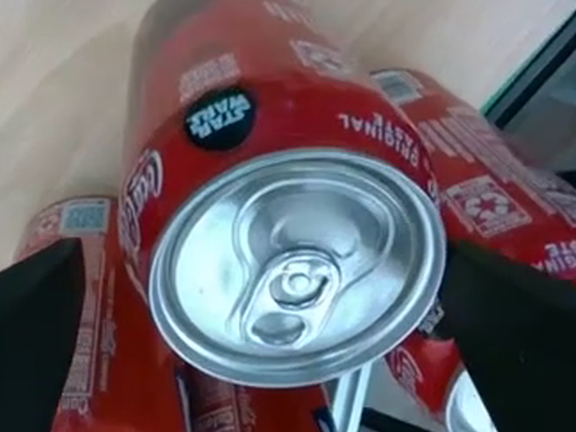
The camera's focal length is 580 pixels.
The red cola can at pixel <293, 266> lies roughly 1.7 centimeters from the fingertips.
